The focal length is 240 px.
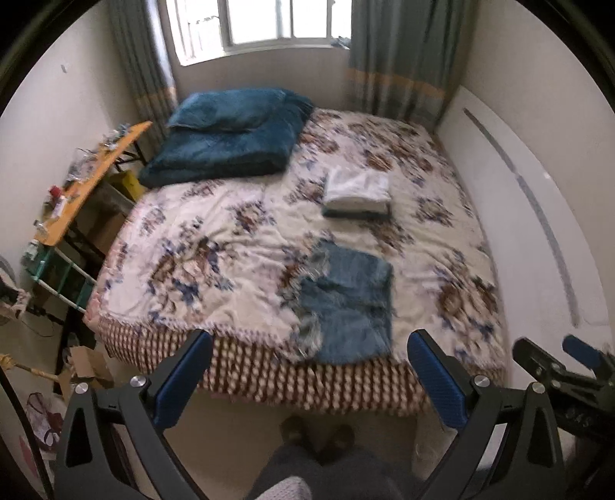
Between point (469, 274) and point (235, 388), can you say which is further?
point (469, 274)

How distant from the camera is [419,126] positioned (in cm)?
148.2

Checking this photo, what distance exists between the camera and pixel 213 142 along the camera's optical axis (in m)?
1.123

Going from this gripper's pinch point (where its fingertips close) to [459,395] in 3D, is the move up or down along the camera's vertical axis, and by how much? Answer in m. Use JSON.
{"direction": "down", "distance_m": 0.019}

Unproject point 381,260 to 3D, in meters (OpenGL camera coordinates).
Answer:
(0.267, 0.000, -0.847)

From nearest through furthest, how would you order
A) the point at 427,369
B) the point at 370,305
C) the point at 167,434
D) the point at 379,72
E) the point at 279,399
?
the point at 427,369 < the point at 279,399 < the point at 370,305 < the point at 167,434 < the point at 379,72

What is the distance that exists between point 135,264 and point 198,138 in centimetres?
80.1

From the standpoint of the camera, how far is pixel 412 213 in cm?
100.4

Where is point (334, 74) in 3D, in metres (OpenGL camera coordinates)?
(0.201, 1.478, -1.427)

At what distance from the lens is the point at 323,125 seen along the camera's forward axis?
1.400 metres

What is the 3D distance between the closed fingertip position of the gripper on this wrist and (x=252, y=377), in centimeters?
60.9

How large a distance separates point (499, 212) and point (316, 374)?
3.663ft

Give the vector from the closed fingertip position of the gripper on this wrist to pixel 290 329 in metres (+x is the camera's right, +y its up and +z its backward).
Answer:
(-0.060, -0.182, -0.587)

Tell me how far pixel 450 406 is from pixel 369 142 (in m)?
1.488

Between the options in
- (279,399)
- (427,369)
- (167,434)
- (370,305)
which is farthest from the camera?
(167,434)

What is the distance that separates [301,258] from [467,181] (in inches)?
44.40

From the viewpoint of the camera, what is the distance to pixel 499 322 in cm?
71.3

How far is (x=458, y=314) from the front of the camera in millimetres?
741

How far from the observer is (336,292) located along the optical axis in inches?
31.14

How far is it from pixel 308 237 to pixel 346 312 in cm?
33.5

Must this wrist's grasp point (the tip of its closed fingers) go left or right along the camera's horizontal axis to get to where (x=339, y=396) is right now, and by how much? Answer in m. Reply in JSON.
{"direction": "right", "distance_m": 0.087}

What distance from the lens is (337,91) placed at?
61.16 inches

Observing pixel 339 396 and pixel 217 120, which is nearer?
pixel 339 396

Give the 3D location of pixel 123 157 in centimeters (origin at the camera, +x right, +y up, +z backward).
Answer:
(-162.3, 90.0, -142.6)

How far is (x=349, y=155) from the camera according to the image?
3.992ft

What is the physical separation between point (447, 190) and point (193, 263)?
1.311 meters

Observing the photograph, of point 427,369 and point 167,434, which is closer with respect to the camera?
point 427,369
